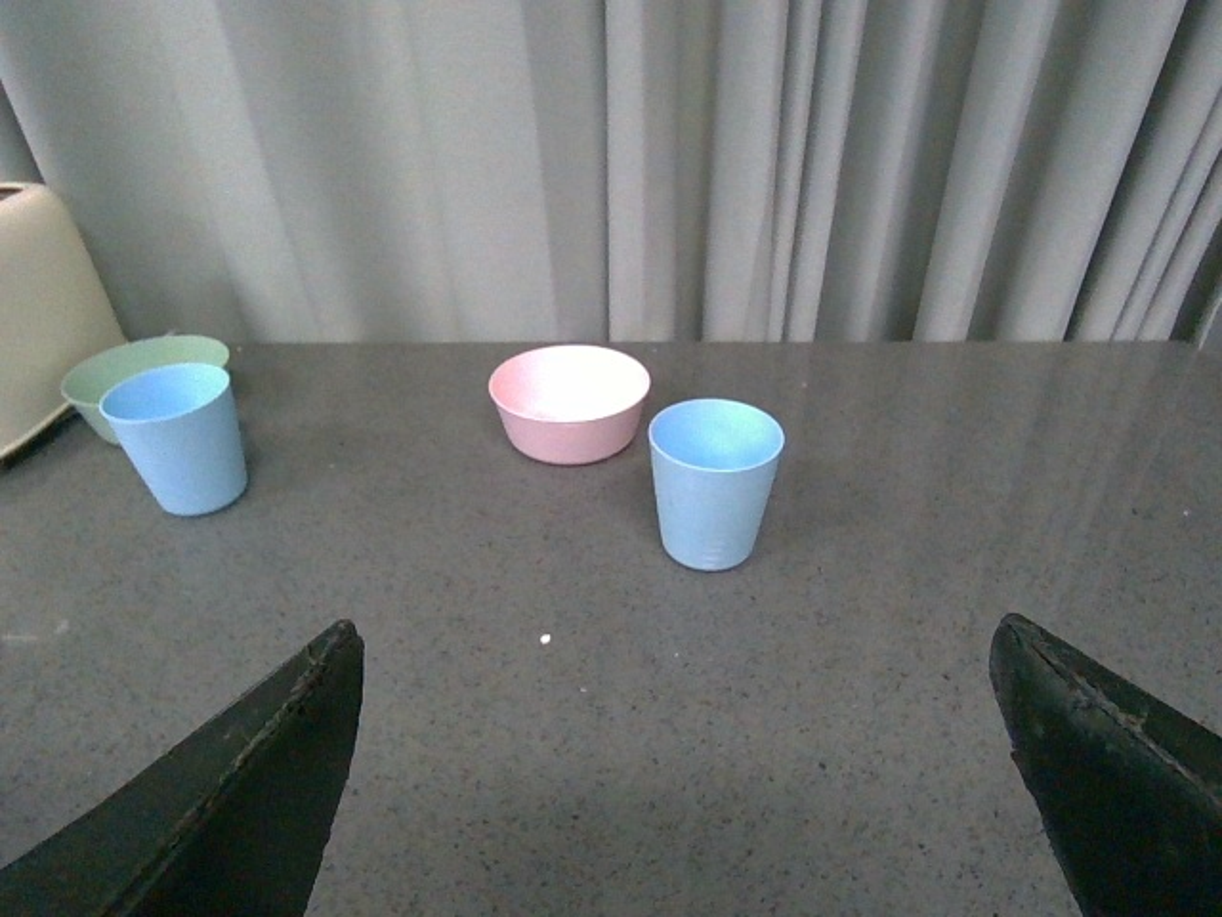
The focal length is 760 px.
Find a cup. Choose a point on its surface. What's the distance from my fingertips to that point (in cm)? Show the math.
Where the fingertips would meet: at (671, 638), depth ~ 10.0 cm
Cup: at (715, 447), depth ~ 48.1 cm
Ahead = object depth - fingertip depth = 48.1 - 10.0 = 38.1 cm
Right of the fingertips ~ 5.7 cm
Down from the fingertips ~ -3.5 cm
Total distance = sqrt(ahead**2 + right**2 + down**2) = sqrt(38.1**2 + 5.7**2 + (-3.5)**2) = 38.7 cm
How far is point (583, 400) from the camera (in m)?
0.632
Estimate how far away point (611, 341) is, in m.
0.746
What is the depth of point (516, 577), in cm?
46.0
